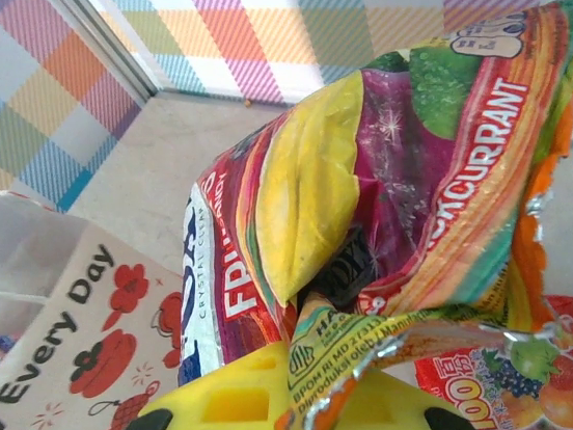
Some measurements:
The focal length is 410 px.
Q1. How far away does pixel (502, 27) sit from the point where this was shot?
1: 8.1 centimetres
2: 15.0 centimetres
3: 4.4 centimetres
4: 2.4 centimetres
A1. 1

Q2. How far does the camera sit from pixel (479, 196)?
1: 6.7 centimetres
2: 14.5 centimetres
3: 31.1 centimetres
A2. 1

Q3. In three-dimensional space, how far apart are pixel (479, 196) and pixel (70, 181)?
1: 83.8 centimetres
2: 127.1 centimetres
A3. 1

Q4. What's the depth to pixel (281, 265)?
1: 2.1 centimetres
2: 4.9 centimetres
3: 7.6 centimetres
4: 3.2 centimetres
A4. 3

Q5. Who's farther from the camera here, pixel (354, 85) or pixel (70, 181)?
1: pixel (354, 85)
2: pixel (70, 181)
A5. 2

